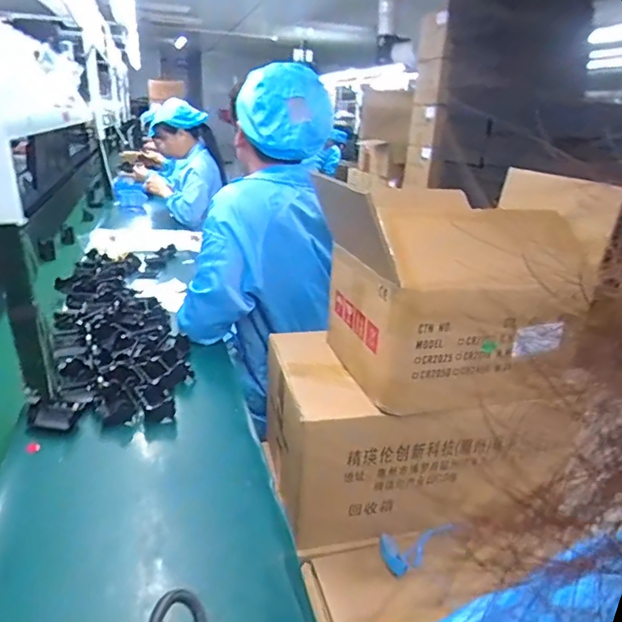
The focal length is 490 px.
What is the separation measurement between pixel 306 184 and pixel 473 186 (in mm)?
1824

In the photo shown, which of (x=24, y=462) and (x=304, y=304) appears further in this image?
(x=304, y=304)

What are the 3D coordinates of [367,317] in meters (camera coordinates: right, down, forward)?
(0.090, 0.010, 0.778)

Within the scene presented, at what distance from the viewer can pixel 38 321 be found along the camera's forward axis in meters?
0.77

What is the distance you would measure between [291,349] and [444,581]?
46.7cm

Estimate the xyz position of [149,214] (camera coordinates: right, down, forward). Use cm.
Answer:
(-77.0, -45.9, 232.4)

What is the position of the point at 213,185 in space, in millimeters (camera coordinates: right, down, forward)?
(-431, -557, 2166)

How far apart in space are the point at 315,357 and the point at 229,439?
24.2 cm

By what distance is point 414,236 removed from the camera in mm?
781

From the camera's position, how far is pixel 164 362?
914 millimetres

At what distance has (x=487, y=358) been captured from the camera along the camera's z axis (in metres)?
0.76

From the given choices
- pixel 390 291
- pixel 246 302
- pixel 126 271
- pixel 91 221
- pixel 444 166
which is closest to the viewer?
pixel 390 291

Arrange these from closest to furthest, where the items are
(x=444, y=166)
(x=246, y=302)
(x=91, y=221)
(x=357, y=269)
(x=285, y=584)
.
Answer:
(x=285, y=584) → (x=357, y=269) → (x=246, y=302) → (x=91, y=221) → (x=444, y=166)

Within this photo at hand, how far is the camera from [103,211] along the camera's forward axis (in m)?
2.46

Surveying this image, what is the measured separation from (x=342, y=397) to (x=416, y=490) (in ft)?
0.69

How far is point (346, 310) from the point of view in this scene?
0.86m

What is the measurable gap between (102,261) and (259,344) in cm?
61.0

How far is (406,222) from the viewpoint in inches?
29.80

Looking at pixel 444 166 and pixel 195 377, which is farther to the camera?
pixel 444 166

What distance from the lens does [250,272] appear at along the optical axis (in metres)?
1.03

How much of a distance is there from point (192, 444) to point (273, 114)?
0.66 m

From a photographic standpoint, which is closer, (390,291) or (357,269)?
(390,291)

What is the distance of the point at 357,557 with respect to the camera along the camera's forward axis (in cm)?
81.3
